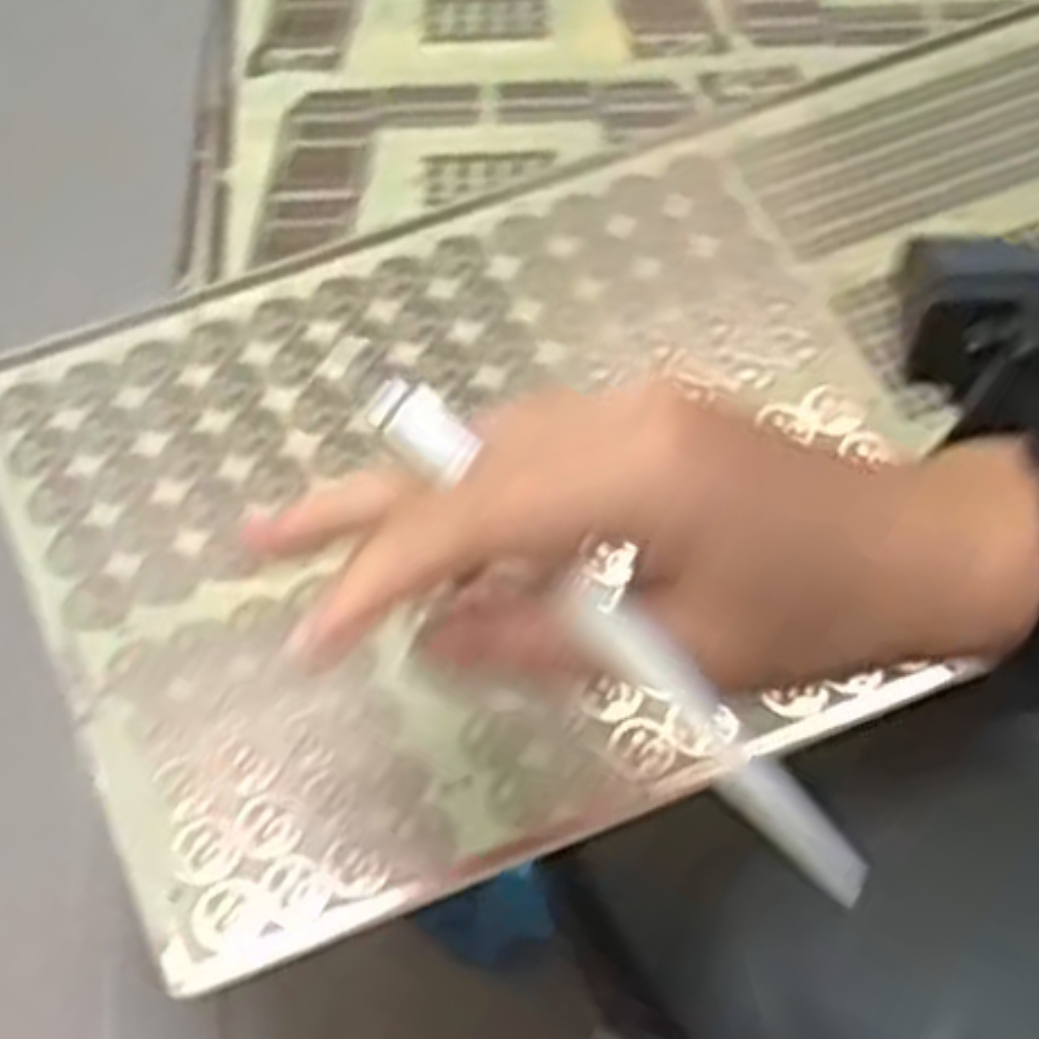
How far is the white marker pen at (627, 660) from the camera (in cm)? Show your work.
Edges: (378, 385), (862, 892)
True size across the line of sight: about 14.3 cm
Size in pixels = sqrt((862 - 378)^2 + (892 - 385)^2) = 701 px
Focal length: about 1720 px
Distance = focal length * true size / size in pixels = 1720 * 14.3 / 701 = 35.1 cm
